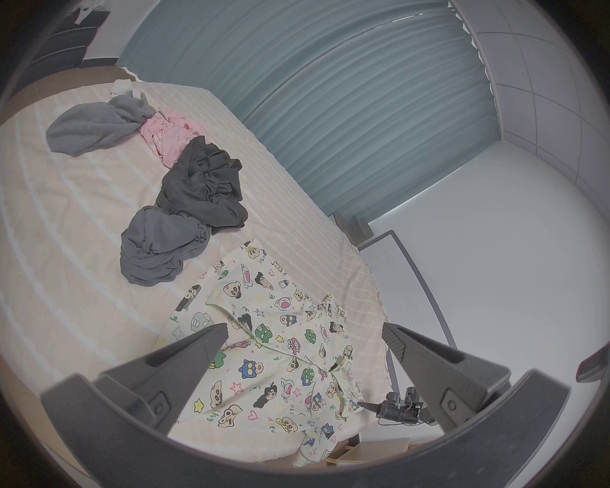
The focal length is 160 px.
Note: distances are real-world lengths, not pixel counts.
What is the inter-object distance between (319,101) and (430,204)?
56.99 inches

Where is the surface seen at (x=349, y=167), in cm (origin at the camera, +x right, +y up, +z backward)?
(44.0, 74.2, -148.0)

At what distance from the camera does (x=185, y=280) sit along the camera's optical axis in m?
0.266

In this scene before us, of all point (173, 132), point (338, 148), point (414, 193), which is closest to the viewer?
point (173, 132)

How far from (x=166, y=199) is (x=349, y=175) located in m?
1.584

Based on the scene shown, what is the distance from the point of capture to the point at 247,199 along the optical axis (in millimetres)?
576

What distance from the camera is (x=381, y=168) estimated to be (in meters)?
1.476

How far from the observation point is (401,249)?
4.533 ft

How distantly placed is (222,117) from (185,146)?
641 mm

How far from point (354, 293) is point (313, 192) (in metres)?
1.123

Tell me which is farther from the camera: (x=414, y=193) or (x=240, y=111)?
(x=414, y=193)

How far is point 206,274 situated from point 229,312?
91 mm

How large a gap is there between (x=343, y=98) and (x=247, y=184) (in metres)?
1.177

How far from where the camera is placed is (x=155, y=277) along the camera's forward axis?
0.209 m

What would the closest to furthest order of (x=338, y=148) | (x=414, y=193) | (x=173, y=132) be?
(x=173, y=132) < (x=338, y=148) < (x=414, y=193)

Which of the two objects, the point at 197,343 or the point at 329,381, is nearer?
the point at 197,343

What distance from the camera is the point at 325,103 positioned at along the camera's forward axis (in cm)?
108.6

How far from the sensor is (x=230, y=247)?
15.85 inches

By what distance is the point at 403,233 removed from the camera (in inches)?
58.36

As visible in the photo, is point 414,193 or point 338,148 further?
point 414,193

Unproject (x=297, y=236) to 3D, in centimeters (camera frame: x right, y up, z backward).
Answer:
(-3.4, 3.3, -75.6)

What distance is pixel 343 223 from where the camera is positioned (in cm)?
183.4

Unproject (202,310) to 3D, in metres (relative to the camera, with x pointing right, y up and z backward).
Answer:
(-0.190, -0.124, -0.264)
